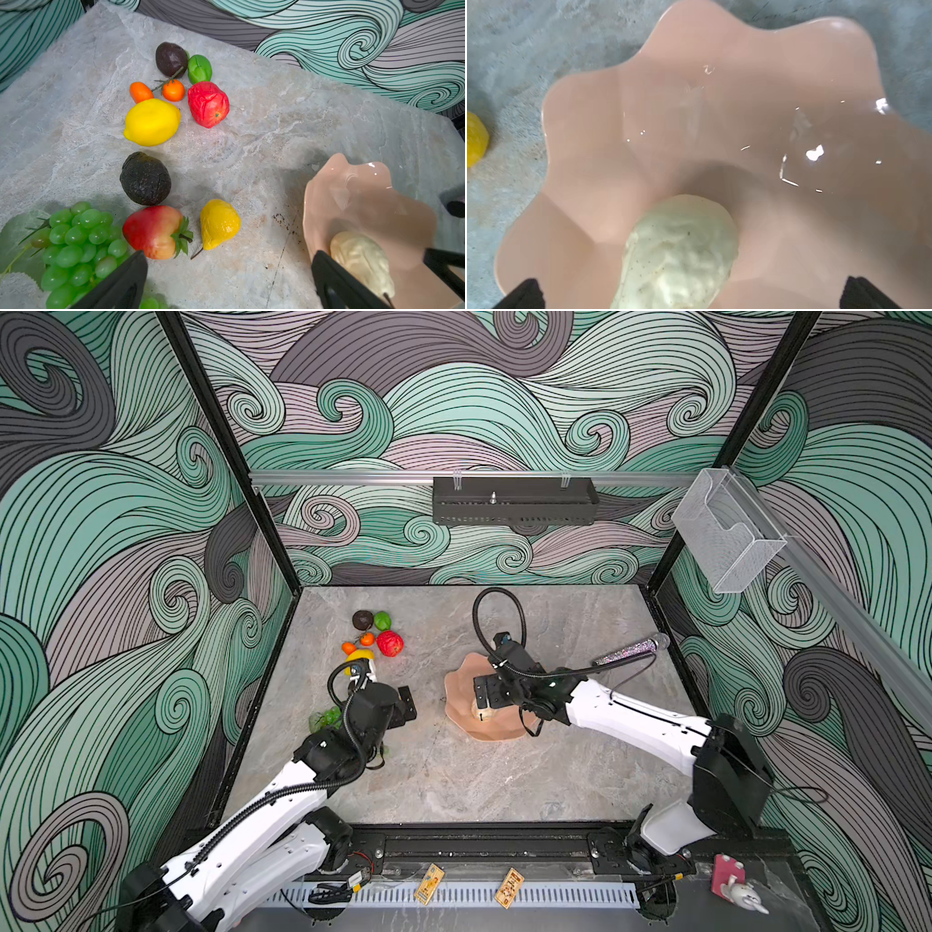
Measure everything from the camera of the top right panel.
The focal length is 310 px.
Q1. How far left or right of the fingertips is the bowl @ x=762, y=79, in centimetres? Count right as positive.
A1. 5.0

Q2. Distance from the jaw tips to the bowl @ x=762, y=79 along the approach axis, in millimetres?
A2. 133

